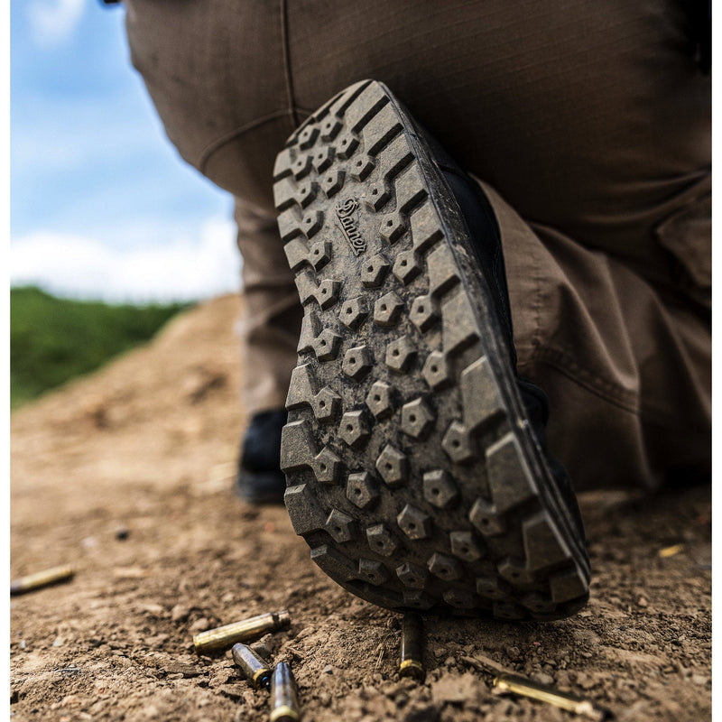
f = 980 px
Query: What size is the spent shell casing @ column 239, row 632 along its longest edge? (Unit: centimeters)
Result: 4.6
Query: Planning a pinch grasp on the spent shell casing @ column 239, row 632: how wide is it? (Unit: centimeters)
Result: 0.9
